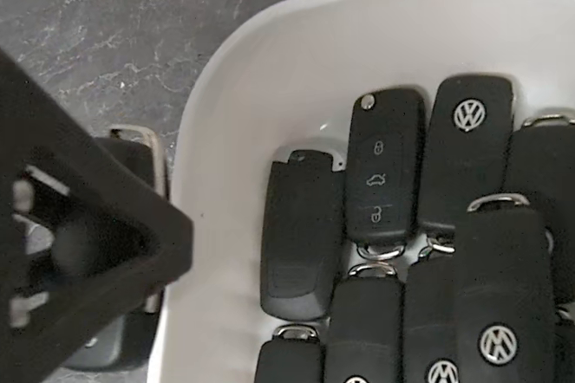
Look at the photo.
Am I right that the black VW car key at (473, 98) is wider than 3.1 inches? True or false?
Answer:
false
how long is the black VW car key at (473, 98) actually, not in the image
I need it in inches.
Answer:
2.4 inches end to end.
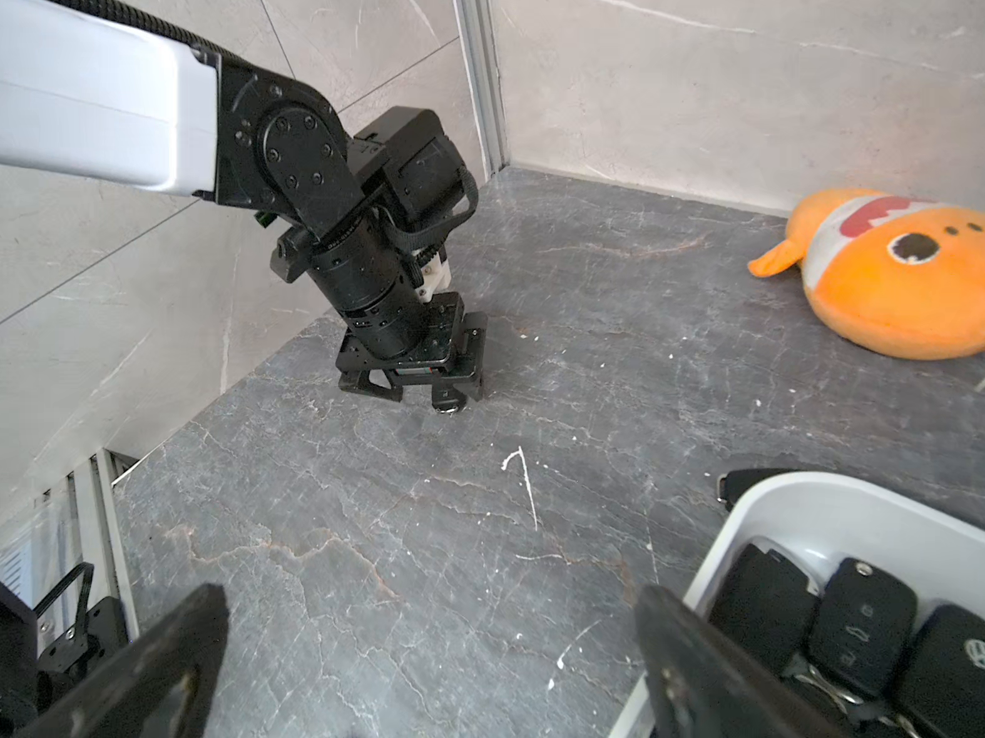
how long is the black car key at (870, 606) actually, not in the image
I need it in inches.
Answer:
2.5 inches end to end.
